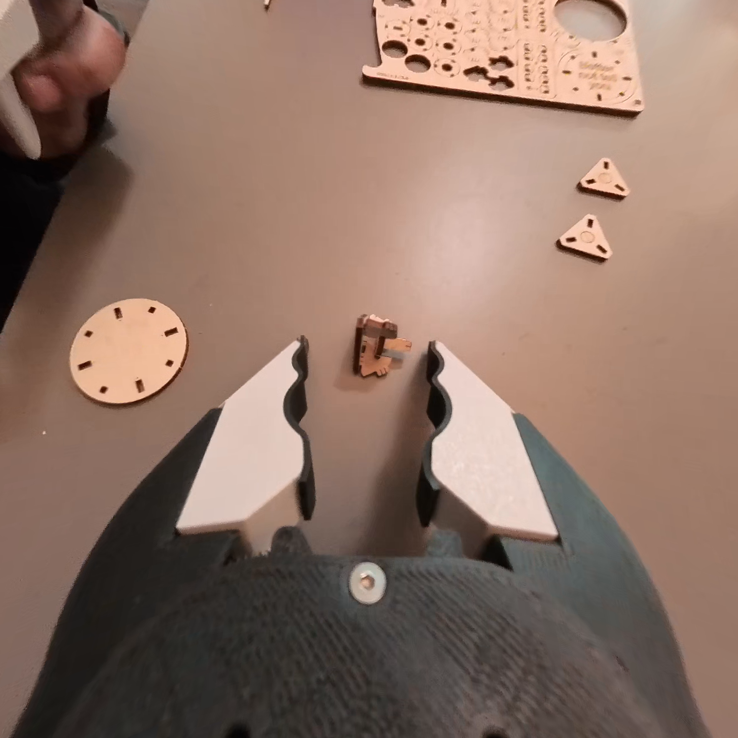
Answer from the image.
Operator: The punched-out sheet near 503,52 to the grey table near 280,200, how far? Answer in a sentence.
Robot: They're about 194 millimetres apart.
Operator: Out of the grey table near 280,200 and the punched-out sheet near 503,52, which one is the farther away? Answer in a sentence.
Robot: That would be the punched-out sheet.
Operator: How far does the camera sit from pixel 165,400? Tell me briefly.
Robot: Estimated at 147 millimetres.
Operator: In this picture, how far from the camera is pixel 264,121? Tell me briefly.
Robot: Depth: 196 millimetres.
